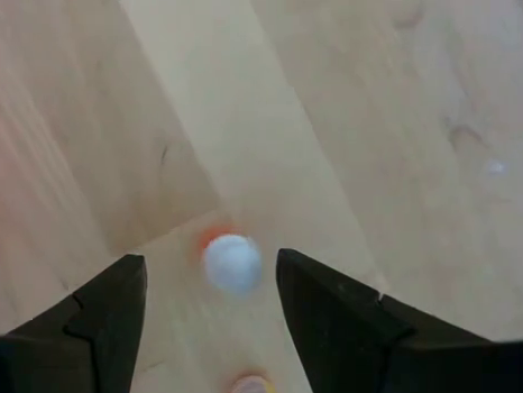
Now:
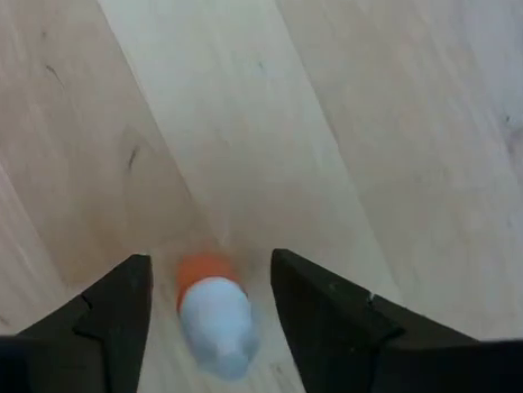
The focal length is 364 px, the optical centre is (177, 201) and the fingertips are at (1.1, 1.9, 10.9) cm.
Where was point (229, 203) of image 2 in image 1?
[242, 190]
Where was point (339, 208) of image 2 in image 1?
[326, 192]
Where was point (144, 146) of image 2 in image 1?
[173, 144]
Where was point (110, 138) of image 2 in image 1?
[147, 139]
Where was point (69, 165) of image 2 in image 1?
[116, 160]
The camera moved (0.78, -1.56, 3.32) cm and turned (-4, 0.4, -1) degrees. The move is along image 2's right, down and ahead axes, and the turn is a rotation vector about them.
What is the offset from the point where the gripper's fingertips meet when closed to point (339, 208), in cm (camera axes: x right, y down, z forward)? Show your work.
Same point in image 1: (326, 192)
Lens distortion: small
With the camera's turn undone = (326, 192) rotated by (4, -0.4, 1) degrees = (324, 169)
Shift in y = 169 − 208 = -39 px
Pixels from centre = 169 − 201 = -32 px
Depth = (focal length × move down − pixels from centre × move ahead) ÷ shift = (364 × (-1.56) − (-32) × 3.32) ÷ (-39) = (-567.84 − (-106.24)) ÷ (-39) = -461.6 ÷ (-39) = 11.8 cm
Right of the camera = (x − centre x) × depth ÷ focal length = (339 − 177) × 11.8 ÷ 364 = 5.3 cm
Down from the camera = (y − centre y) × depth ÷ focal length = (208 − 201) × 11.8 ÷ 364 = 0.2 cm
Offset = (right, down, depth) − fingertips = (5.3, 0.2, 11.8) − (1.1, 1.9, 10.9) = (4.2, -1.7, 0.9) cm
Would closing now pinch that exact spot? maybe
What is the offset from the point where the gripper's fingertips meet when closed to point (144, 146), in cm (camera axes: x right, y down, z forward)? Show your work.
Same point in image 1: (173, 144)
Lens distortion: small
With the camera's turn undone = (173, 144) rotated by (4, -0.4, 1) degrees = (172, 118)
Shift in x = 172 − 144 = 28 px
Pixels from centre = 172 − 177 = -5 px
Depth = (focal length × move right − pixels from centre × move ahead) ÷ shift = (364 × 0.78 − (-5) × 3.32) ÷ 28 = (283.92 − (-16.6)) ÷ 28 = 300.52 ÷ 28 = 10.7 cm
Right of the camera = (x − centre x) × depth ÷ focal length = (144 − 177) × 10.7 ÷ 364 = -1.0 cm
Down from the camera = (y − centre y) × depth ÷ focal length = (146 − 201) × 10.7 ÷ 364 = -1.6 cm
Offset = (right, down, depth) − fingertips = (-1.0, -1.6, 10.7) − (1.1, 1.9, 10.9) = (-2.1, -3.5, -0.2) cm
Would closing now pinch that exact spot? no
